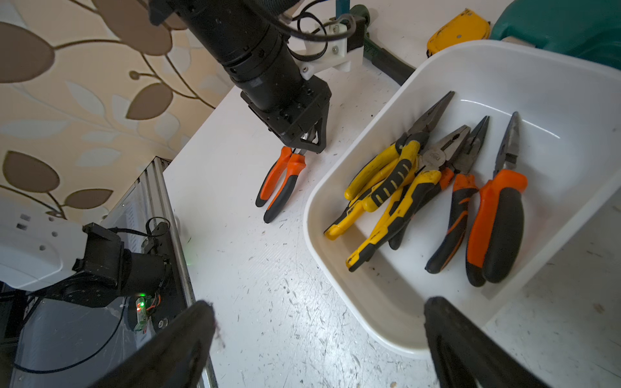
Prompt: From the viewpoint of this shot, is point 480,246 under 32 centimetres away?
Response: Yep.

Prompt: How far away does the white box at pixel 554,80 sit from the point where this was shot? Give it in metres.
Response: 0.171

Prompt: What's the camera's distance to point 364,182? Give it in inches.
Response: 9.4

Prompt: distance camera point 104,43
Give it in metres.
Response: 0.411

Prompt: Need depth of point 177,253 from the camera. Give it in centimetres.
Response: 40.0

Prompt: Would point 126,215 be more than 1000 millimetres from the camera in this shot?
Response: Nope.

